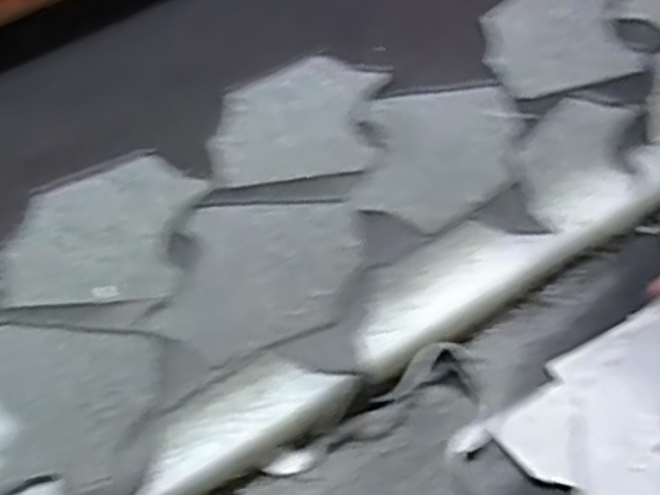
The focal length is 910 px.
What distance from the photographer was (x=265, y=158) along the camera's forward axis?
0.582 metres

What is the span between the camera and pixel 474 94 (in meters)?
0.627

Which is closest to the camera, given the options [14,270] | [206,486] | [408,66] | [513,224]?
[206,486]

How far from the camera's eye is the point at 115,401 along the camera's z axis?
1.555ft

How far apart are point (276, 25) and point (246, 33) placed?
26 mm

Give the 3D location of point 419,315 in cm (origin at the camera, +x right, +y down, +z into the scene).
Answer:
(4.9, 3.9, 52.1)

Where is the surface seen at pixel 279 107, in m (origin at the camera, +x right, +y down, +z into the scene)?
(-0.035, -0.094, 0.613)

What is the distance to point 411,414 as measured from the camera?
20.69 inches

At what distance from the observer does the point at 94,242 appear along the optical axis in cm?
52.8

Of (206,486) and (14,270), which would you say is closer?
(206,486)

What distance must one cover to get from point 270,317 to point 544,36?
0.993ft

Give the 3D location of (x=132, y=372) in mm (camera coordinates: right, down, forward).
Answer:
(-108, 68, 484)

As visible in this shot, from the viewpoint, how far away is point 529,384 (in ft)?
1.778

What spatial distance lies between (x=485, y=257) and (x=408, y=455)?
0.126 meters

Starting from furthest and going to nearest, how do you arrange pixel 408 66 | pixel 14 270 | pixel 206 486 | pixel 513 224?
pixel 408 66, pixel 513 224, pixel 14 270, pixel 206 486

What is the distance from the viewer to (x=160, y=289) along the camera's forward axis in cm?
51.6

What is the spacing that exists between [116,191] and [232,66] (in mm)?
234

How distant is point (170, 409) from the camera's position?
18.56 inches

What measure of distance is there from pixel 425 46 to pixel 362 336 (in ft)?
1.144

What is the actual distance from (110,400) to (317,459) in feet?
0.392

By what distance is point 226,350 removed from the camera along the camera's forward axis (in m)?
0.501

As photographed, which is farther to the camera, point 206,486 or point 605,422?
point 605,422

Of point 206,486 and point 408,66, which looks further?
point 408,66
